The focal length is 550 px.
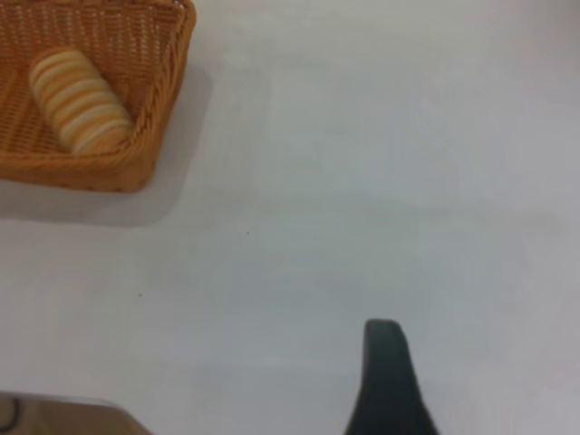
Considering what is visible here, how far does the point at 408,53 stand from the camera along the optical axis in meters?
0.599

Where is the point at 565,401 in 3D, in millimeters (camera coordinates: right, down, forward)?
(207, 133, 411)

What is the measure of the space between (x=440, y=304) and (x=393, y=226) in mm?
81

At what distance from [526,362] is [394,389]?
0.379 m

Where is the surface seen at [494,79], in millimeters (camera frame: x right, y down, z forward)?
(218, -149, 579)

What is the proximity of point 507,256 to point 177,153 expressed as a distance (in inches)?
12.33

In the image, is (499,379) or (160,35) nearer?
(499,379)

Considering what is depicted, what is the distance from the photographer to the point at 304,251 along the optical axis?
47.6 centimetres

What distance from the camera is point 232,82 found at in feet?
1.890

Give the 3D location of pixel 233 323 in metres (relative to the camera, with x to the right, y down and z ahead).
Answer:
(-0.041, 0.082, 0.442)

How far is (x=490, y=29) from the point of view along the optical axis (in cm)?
61.8

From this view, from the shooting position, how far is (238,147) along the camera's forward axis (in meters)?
0.534

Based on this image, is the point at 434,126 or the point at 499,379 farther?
the point at 434,126

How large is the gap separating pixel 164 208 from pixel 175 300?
91 millimetres

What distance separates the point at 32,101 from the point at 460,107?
42.8cm

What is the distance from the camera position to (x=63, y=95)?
0.502 m

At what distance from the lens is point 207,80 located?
578mm

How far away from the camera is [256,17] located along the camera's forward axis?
0.628 meters

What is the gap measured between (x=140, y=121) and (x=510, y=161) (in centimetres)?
34.0

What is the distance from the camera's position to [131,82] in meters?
0.567
